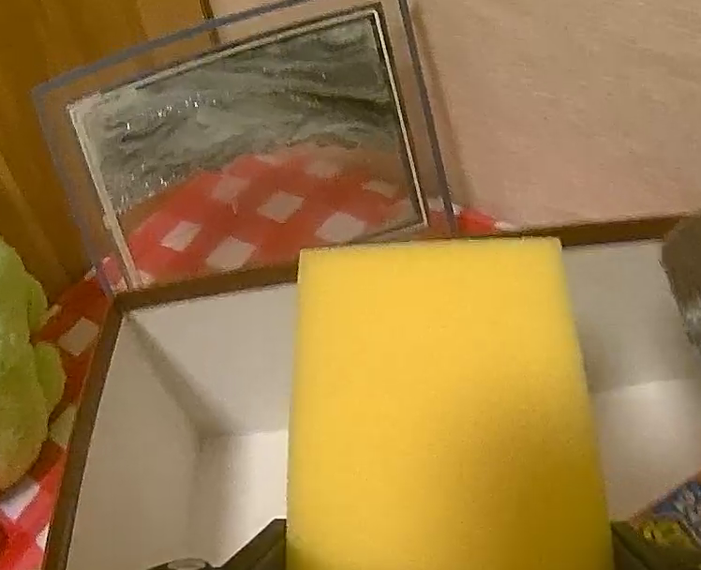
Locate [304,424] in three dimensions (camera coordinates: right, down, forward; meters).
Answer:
(-0.010, 0.029, 0.145)

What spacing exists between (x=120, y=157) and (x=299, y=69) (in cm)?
11.1

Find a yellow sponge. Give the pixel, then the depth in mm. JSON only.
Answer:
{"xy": [444, 443], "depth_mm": 138}

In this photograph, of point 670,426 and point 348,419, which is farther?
point 670,426

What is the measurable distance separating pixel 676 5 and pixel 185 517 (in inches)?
13.76

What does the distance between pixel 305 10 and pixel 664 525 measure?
0.324 meters

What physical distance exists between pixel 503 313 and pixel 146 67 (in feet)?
0.941

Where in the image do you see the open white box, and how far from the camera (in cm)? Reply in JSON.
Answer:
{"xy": [144, 424], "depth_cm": 30.5}

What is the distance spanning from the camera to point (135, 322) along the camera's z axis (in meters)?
0.309

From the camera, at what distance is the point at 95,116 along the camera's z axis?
0.366 metres

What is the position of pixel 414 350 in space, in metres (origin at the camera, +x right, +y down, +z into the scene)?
(0.014, 0.014, 0.151)

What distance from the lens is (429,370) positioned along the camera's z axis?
0.484 ft

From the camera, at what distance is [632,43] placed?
1.084ft

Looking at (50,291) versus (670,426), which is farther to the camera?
(50,291)

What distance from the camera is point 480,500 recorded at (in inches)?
5.13

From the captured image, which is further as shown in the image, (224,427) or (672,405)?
(224,427)

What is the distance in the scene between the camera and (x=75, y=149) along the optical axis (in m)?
0.370

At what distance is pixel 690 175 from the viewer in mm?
355

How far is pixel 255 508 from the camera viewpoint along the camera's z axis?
13.30 inches
